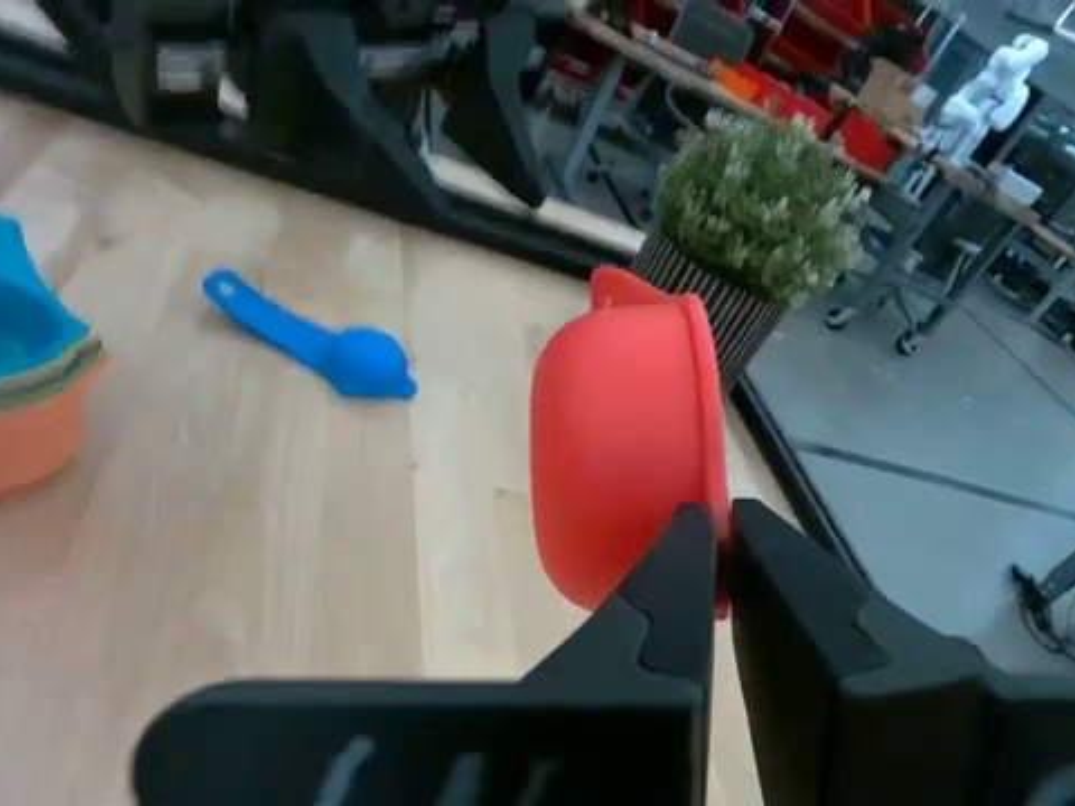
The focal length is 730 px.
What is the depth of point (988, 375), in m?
4.604
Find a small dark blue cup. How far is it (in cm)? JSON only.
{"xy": [314, 336], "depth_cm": 43.8}
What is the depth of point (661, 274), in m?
0.562
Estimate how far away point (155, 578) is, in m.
0.289
